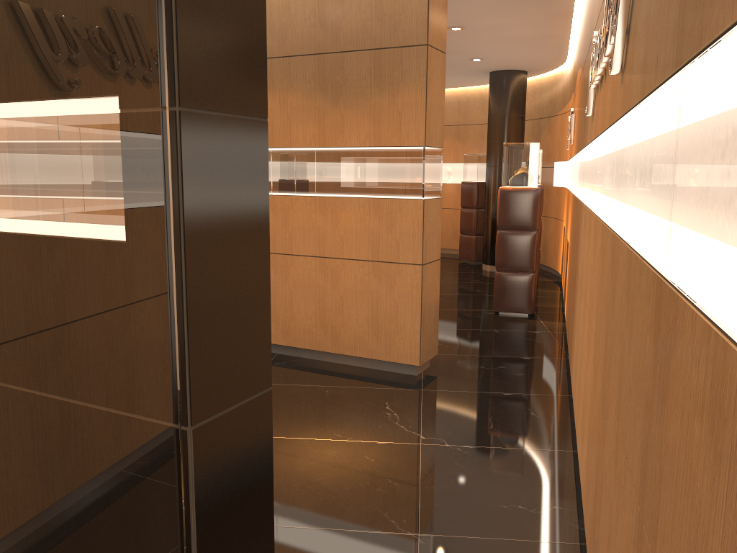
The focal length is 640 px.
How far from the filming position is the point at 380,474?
3532 mm

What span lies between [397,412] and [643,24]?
3193 millimetres

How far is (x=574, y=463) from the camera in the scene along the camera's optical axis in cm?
370

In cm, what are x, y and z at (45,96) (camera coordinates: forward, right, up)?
(126, -64, 35)

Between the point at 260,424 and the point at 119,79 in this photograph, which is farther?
the point at 260,424

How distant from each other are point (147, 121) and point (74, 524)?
0.95m

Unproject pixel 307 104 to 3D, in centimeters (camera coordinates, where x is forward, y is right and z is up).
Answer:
(530, -51, 143)

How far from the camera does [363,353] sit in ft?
17.7

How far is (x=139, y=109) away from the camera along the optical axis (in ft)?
5.07

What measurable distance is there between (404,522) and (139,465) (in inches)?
69.2

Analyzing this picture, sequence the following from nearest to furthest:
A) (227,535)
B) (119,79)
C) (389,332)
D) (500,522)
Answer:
(119,79) < (227,535) < (500,522) < (389,332)

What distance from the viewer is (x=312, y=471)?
356 cm

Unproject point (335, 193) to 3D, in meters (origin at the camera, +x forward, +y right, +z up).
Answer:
(5.31, -0.28, 0.69)

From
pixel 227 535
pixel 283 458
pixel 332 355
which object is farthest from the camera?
pixel 332 355

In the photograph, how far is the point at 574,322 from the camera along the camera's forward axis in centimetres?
478

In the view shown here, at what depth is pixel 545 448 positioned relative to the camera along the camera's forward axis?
389cm

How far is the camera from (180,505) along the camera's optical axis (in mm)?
1821

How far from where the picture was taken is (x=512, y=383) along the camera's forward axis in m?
5.10

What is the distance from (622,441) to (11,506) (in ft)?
4.80

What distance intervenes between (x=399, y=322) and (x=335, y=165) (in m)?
1.39

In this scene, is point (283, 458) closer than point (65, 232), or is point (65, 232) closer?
point (65, 232)

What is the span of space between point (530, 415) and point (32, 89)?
12.8ft

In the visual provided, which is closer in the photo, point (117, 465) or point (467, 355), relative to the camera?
point (117, 465)
